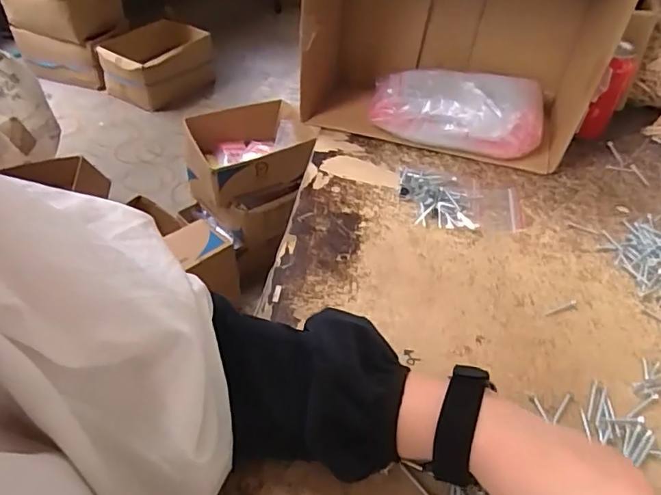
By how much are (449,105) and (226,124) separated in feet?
3.464

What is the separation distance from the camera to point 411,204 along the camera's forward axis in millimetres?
577

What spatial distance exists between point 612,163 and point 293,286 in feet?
1.470

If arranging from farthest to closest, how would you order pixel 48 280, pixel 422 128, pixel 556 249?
pixel 422 128 → pixel 556 249 → pixel 48 280

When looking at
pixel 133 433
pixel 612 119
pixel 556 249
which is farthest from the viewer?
pixel 612 119

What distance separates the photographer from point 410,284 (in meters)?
0.491

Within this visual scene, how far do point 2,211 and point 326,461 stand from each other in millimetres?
222

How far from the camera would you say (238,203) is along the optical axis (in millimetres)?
1398

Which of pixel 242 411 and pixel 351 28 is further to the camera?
pixel 351 28

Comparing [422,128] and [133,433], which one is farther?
[422,128]

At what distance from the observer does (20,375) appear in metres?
0.233

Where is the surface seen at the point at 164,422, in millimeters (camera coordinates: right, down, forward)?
(-88, 93, 281)

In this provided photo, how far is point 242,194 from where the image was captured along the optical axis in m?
1.393

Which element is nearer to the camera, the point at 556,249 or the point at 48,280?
the point at 48,280

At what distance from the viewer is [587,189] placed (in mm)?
624

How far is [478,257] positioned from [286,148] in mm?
984

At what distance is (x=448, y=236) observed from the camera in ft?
1.785

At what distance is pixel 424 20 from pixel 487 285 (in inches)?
15.41

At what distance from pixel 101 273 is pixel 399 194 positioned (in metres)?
0.389

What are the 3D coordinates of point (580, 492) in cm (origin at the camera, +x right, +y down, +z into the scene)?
(12.8, 12.5, 27.2)

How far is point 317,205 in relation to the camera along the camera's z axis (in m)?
0.572

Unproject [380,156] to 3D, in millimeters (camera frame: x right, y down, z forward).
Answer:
(61, -110, 643)

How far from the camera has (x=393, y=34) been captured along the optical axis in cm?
76.1
